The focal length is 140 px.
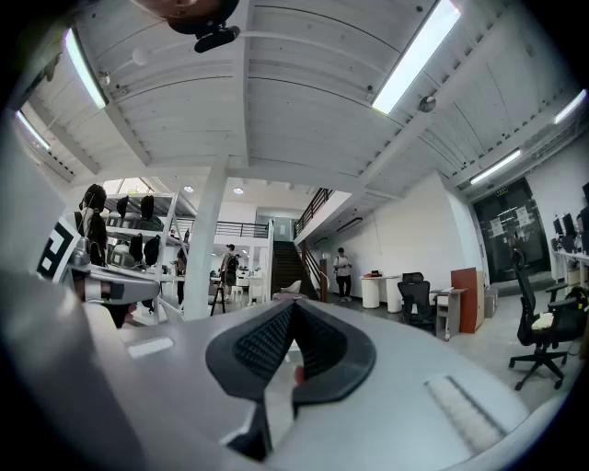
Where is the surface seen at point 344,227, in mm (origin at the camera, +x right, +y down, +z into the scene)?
(1372, -124, 3974)

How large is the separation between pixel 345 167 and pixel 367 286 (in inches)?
105.44

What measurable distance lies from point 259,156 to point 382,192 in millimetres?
2409

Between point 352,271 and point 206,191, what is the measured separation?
13.933 feet

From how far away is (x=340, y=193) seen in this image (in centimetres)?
292.8

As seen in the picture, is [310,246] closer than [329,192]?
No

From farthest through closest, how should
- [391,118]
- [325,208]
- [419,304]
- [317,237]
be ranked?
[317,237]
[325,208]
[419,304]
[391,118]

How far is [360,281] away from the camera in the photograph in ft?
12.12

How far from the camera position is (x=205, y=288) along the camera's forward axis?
142.0 cm

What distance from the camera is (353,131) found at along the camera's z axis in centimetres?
150.6

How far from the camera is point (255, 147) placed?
5.904 ft

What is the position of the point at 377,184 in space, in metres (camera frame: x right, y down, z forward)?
(1.620, -0.969, 2.515)

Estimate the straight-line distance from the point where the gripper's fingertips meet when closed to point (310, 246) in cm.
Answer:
560.4

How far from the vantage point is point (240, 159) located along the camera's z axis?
1929 millimetres

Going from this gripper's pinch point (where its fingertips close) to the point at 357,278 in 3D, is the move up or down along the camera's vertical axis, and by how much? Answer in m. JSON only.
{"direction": "down", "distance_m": 1.337}

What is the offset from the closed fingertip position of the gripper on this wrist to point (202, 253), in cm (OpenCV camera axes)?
(-112.5, 20.1, 131.5)

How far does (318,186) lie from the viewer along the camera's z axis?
232.9cm

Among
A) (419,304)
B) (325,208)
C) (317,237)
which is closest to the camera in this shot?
(419,304)

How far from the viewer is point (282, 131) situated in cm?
156.2

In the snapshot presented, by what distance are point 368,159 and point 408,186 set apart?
1352 mm

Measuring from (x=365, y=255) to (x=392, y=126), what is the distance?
3145 millimetres

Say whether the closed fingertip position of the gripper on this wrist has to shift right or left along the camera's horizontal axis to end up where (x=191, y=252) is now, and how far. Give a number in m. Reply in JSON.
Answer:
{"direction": "left", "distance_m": 1.255}

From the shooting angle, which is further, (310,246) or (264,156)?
(310,246)

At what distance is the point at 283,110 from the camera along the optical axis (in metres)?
1.28

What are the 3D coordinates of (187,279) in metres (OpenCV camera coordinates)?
(-1.280, 0.547, 1.293)

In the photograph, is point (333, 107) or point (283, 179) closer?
point (333, 107)

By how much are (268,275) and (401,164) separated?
3.68 m
